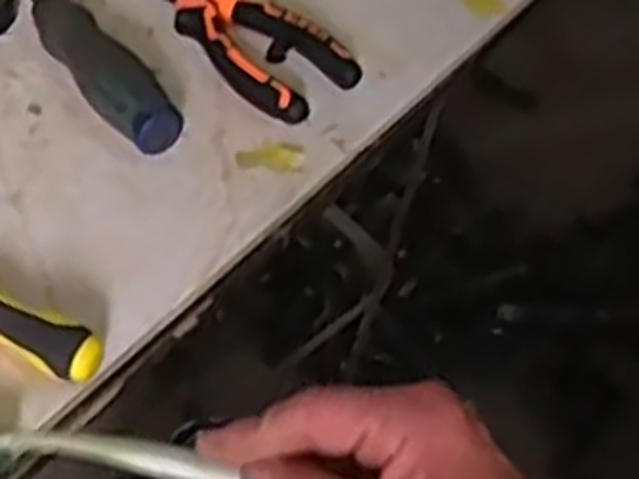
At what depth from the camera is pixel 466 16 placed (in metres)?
0.599

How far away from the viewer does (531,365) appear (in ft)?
3.199

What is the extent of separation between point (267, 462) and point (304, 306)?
1.899 ft

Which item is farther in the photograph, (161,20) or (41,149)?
(161,20)

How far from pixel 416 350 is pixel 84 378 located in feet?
1.893

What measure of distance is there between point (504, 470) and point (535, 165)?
709mm

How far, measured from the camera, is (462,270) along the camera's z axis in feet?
3.291

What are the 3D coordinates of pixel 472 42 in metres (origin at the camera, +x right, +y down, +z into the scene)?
(0.074, -0.096, 0.589)

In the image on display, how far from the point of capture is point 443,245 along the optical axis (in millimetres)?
1006

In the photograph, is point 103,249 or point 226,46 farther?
point 226,46

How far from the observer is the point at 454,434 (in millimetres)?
378

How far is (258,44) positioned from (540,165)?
0.541 m

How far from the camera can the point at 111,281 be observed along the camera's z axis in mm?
478

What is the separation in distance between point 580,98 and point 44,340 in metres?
0.817

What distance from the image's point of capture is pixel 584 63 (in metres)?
1.180

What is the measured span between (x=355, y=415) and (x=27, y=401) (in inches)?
5.32

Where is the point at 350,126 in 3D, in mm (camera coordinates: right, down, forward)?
(13, -52, 548)

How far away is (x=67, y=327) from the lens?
44.3 centimetres

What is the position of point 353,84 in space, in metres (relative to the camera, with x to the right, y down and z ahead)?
(0.015, -0.073, 0.556)

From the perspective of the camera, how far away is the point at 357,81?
557mm
